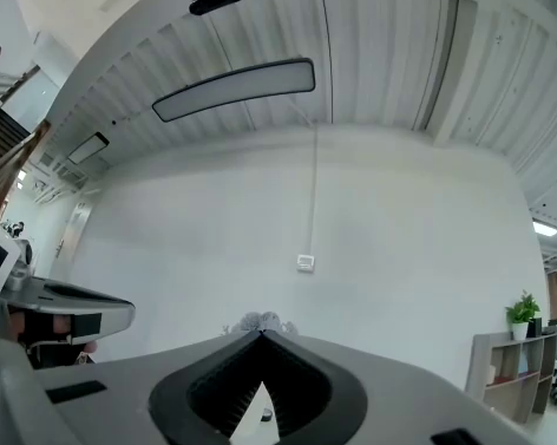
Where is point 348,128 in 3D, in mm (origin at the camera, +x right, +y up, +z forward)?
(612, 824, 1443)

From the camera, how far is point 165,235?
50.41 inches

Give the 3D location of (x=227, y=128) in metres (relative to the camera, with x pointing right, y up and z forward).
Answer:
(-0.505, 0.974, 1.690)

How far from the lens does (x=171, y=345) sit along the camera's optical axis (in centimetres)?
86.3

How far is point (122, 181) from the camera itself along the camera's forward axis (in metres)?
1.915

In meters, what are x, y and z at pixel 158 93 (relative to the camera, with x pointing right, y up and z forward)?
(-1.090, 1.258, 1.304)

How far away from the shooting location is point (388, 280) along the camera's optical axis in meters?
0.847

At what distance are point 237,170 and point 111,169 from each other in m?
2.588

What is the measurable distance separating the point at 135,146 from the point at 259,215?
7.113 feet

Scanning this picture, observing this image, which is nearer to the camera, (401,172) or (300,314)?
(300,314)

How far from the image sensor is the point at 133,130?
1.673 m

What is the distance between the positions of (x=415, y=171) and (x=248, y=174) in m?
1.252

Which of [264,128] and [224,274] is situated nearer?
[224,274]

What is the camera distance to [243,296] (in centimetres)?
94.8

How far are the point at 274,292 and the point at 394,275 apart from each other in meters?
0.665

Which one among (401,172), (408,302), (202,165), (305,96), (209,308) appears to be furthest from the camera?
(202,165)

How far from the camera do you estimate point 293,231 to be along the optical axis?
108.3 cm

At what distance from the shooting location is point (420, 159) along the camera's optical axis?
1168 mm

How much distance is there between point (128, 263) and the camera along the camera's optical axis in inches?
48.73

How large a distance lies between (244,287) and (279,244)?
32.3cm

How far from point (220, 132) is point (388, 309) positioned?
6.749ft

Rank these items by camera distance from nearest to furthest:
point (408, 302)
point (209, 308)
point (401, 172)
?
point (408, 302) → point (209, 308) → point (401, 172)

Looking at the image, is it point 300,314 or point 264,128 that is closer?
point 300,314
